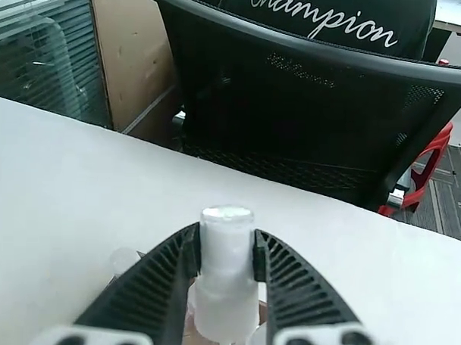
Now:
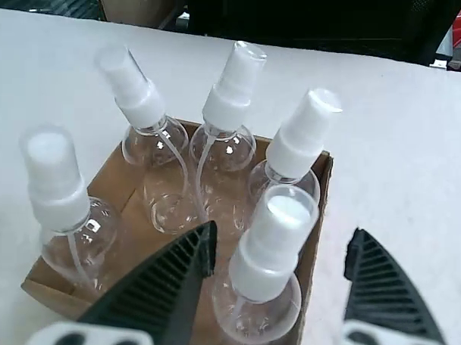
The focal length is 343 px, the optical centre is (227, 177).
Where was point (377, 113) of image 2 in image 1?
[334, 247]
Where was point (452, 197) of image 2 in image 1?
[389, 341]
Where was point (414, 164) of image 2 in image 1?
[360, 304]
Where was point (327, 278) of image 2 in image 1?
out of view
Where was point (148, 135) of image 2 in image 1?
hidden
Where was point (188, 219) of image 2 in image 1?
out of view
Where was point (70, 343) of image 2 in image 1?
on the gripper
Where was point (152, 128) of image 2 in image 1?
hidden
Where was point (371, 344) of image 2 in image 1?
on the gripper
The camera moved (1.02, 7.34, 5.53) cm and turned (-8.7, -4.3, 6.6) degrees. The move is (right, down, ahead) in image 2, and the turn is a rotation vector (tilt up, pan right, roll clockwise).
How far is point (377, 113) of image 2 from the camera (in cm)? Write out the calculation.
Match in image 1: (334, 247)
Lens distortion: small
Corrected for the turn = (334, 247) rotated by (8.7, 4.3, -6.6) degrees = (365, 181)
Shift in y = 181 − 113 = 68 px
Pixels from centre = 181 − 177 = 4 px
Depth = (focal length × move down − pixels from centre × move ahead) ÷ shift = (343 × 7.34 − 4 × 5.53) ÷ 68 = (2517.62 − 22.12) ÷ 68 = 2495.5 ÷ 68 = 36.7 cm
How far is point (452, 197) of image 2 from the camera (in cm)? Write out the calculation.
Match in image 1: (389, 341)
Lens distortion: small
Corrected for the turn = (389, 341) rotated by (8.7, 4.3, -6.6) degrees = (426, 266)
Shift in y = 266 − 197 = 69 px
Pixels from centre = 266 − 177 = 89 px
Depth = (focal length × move down − pixels from centre × move ahead) ÷ shift = (343 × 7.34 − 89 × 5.53) ÷ 69 = (2517.62 − 492.17) ÷ 69 = 2025.45 ÷ 69 = 29.4 cm
